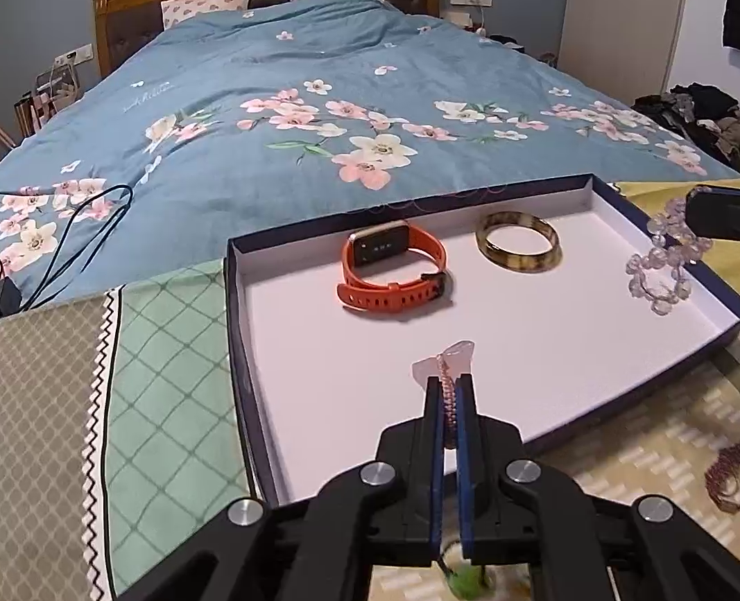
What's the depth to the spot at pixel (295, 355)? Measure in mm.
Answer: 235 mm
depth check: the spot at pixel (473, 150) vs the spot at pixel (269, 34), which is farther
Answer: the spot at pixel (269, 34)
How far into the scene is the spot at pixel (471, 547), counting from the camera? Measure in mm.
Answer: 66 mm
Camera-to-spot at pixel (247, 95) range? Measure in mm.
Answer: 721 mm
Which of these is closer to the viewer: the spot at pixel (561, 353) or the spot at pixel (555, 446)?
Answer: the spot at pixel (555, 446)
